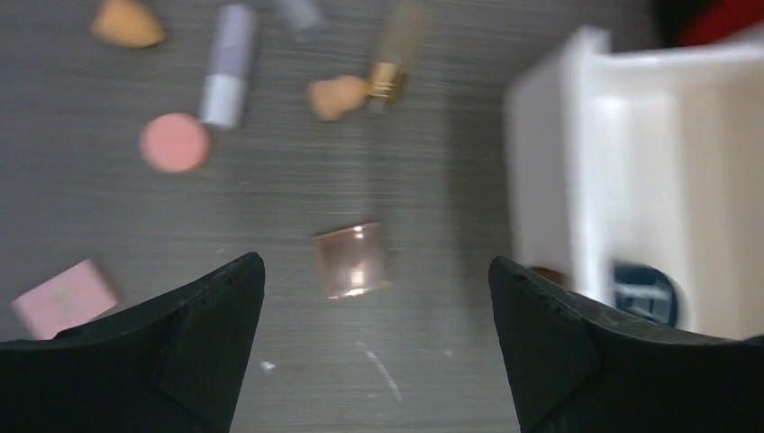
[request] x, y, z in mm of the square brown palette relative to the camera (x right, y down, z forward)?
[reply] [-30, 42, 401]
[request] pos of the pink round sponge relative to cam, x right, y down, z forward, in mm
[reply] [-196, -73, 366]
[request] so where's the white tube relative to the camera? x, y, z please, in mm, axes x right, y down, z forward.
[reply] [-145, -133, 360]
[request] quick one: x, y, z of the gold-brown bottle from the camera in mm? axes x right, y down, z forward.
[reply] [10, -168, 394]
